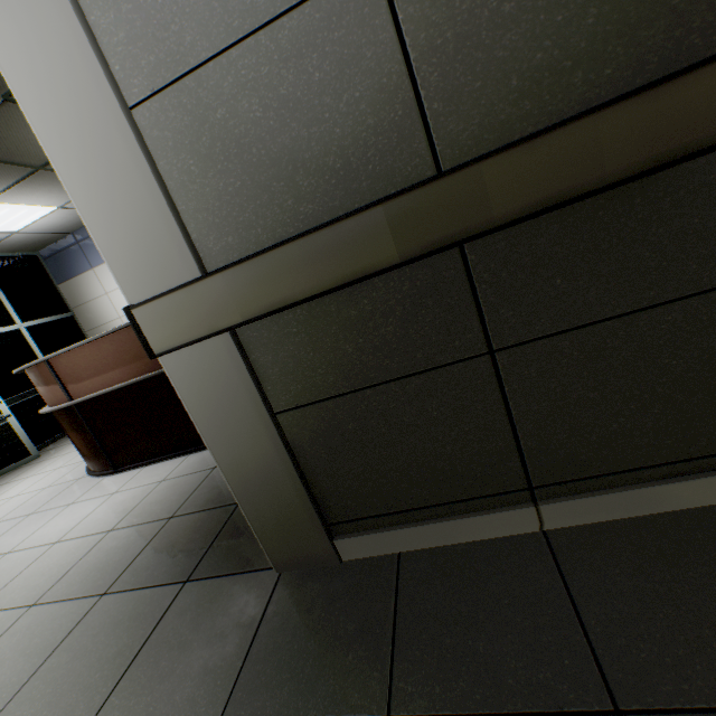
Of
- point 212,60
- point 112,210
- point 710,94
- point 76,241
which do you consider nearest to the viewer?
point 710,94

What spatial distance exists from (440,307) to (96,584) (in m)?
2.18

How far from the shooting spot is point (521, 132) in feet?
2.82

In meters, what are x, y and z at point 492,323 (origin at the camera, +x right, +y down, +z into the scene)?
(0.38, -0.10, 1.02)

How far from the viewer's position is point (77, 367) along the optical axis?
3.03 meters

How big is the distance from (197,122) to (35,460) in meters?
6.55

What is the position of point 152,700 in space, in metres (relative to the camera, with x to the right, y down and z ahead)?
(-0.65, 1.08, 1.13)

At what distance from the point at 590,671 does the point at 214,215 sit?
1.49 m

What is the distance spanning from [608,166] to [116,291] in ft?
26.2

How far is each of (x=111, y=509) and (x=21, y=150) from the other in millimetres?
3891

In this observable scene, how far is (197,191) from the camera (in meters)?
1.03

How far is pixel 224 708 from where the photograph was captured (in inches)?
40.4

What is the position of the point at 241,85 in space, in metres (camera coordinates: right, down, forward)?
(-0.30, -0.70, 0.92)

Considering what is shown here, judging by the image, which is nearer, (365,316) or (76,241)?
(365,316)

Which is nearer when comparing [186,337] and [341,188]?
[341,188]

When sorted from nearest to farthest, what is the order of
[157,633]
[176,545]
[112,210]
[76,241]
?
[112,210]
[157,633]
[176,545]
[76,241]

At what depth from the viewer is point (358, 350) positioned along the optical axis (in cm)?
111

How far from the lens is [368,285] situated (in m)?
1.04

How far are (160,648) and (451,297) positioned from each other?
160cm

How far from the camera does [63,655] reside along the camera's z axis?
1452 millimetres

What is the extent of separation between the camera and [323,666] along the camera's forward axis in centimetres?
104

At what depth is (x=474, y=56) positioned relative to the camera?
826 millimetres
